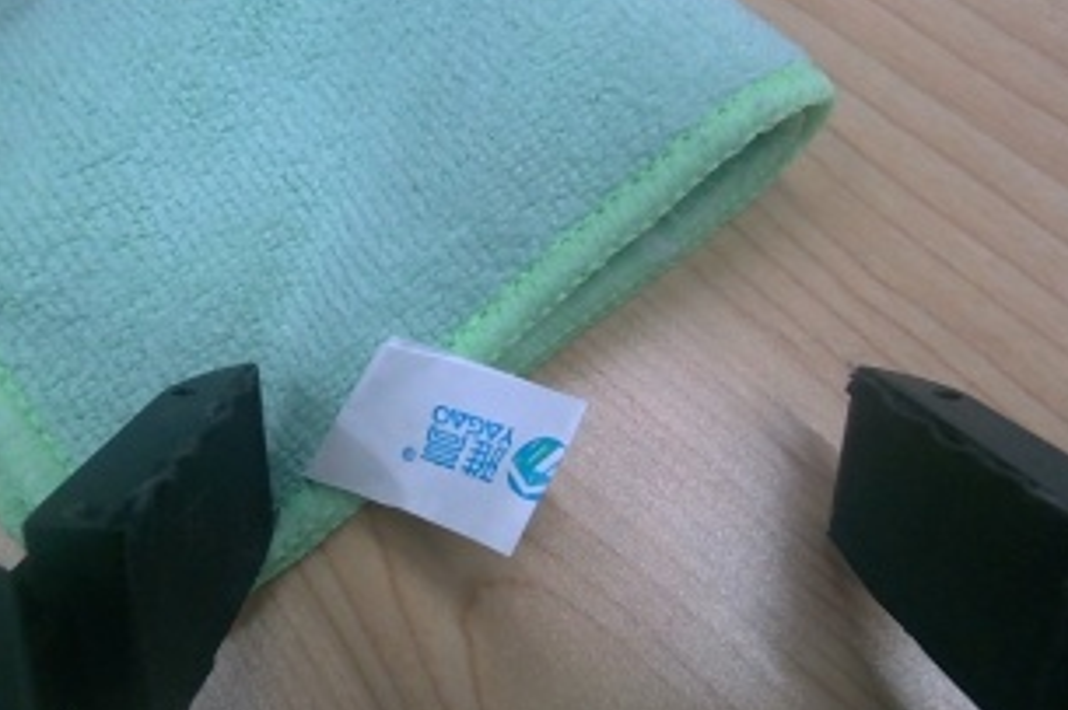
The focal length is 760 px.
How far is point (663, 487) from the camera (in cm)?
10.6
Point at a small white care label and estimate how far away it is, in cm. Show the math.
Position in the image: (446, 438)
Endpoints: (346, 400), (549, 479)
Span in pixels = √((549 - 346)² + (479 - 400)²) = 218 px
Physical span ≈ 2.6 cm
Distance = focal length · physical span / span in pixels = 760 · 2.6 / 218 = 9.1 cm
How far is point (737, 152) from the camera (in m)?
0.102
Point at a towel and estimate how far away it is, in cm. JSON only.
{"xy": [271, 155], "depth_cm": 10.4}
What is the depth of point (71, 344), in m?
0.096
